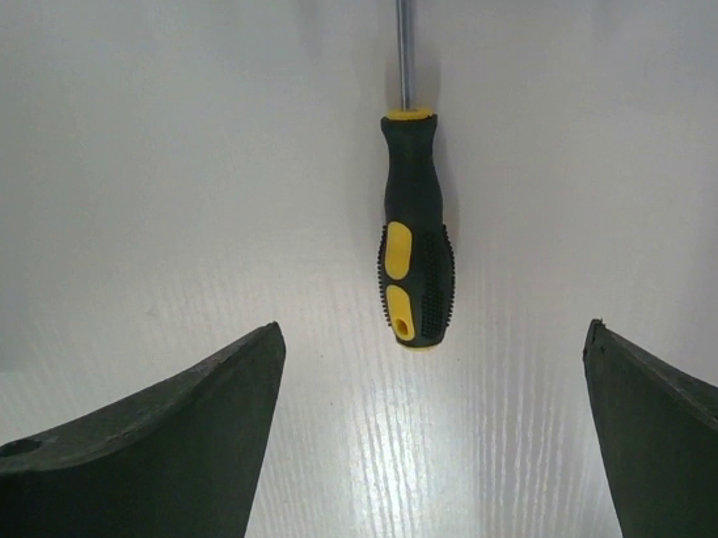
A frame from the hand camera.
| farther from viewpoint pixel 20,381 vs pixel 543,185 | pixel 20,381 |
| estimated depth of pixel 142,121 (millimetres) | 195 |
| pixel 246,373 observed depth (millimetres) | 124 |
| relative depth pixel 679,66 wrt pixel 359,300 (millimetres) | -56 |
